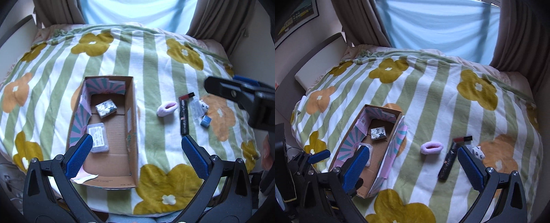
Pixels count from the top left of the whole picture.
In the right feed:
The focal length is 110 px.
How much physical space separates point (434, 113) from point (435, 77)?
236 mm

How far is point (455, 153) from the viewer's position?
0.358 m

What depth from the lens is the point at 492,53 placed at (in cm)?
57.5

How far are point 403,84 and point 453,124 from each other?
12.69 inches

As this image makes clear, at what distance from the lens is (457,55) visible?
83.2 centimetres

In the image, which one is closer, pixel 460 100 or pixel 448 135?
pixel 448 135

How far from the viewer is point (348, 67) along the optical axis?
0.747 m

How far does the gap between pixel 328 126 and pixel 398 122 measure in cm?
45.1

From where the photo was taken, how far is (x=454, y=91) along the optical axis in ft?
1.532

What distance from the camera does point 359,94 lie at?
1.827ft

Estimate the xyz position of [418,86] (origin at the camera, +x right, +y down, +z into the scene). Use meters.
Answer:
(0.029, -0.156, 0.519)

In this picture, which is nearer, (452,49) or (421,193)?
(421,193)

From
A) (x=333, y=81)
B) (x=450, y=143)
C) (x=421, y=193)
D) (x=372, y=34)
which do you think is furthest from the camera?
(x=372, y=34)

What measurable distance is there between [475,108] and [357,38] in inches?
51.10

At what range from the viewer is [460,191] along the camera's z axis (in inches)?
11.22

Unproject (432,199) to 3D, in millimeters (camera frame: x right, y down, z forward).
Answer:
(69, 288, 280)

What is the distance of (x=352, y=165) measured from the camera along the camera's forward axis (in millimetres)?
73

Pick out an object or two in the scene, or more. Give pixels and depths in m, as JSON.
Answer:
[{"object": "blanket", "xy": [429, 96], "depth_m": 0.491}]
